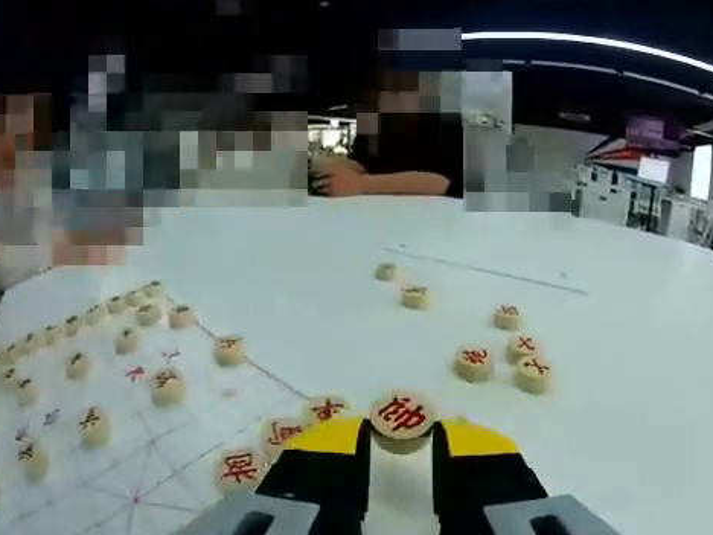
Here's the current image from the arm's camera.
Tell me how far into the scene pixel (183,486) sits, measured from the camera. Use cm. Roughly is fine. 11 cm
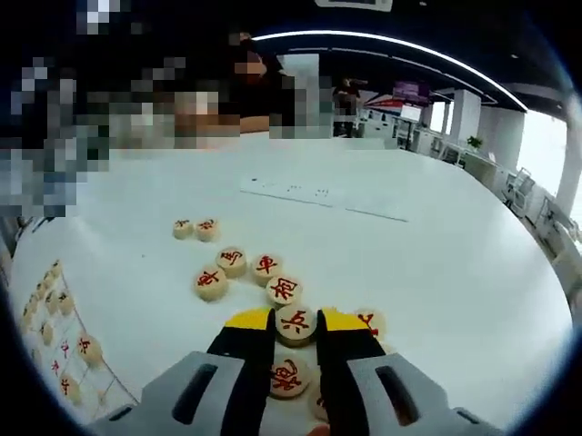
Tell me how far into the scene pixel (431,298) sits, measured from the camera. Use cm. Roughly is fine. 12 cm
